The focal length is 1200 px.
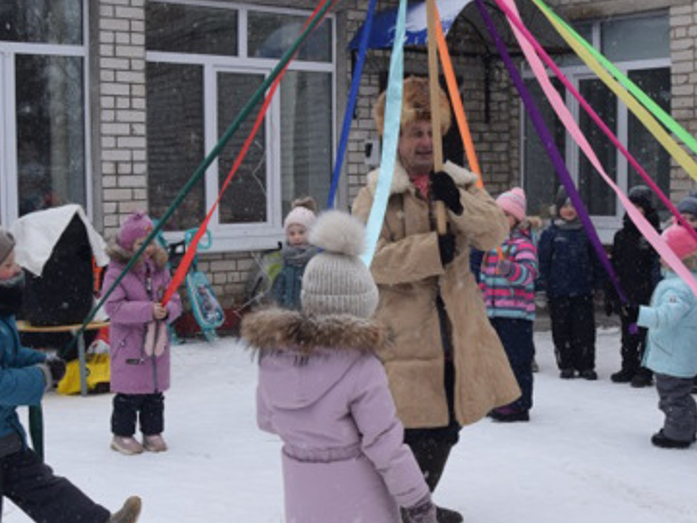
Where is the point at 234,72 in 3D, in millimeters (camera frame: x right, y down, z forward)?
(-980, -1643, 10589)

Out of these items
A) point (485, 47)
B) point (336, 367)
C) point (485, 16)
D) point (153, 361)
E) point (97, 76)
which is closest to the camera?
point (336, 367)

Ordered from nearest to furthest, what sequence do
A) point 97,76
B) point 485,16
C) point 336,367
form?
1. point 336,367
2. point 485,16
3. point 97,76

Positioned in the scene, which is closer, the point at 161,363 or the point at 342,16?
the point at 161,363

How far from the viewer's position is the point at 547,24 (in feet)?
35.4

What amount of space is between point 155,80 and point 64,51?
2.65 feet

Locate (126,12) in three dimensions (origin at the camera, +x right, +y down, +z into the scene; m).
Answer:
(-1.76, -1.98, 9.78)

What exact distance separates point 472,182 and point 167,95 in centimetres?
631

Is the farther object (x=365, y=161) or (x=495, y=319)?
(x=365, y=161)

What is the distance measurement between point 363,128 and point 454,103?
6.75 m

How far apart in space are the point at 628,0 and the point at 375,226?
7.32 m

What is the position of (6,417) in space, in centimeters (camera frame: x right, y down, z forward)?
(-107, 49, 387)

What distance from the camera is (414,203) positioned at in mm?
4272

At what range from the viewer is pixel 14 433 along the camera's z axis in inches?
154

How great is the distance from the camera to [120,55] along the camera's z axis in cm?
979

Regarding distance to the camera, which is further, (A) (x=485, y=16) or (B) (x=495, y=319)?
(B) (x=495, y=319)

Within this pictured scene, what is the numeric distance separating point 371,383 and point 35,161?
23.6ft

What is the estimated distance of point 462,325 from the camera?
4.25 meters

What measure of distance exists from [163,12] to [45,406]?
4.10 metres

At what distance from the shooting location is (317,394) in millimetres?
3032

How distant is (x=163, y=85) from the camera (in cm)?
1025

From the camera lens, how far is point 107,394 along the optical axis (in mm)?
7969

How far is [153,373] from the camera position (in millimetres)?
6220
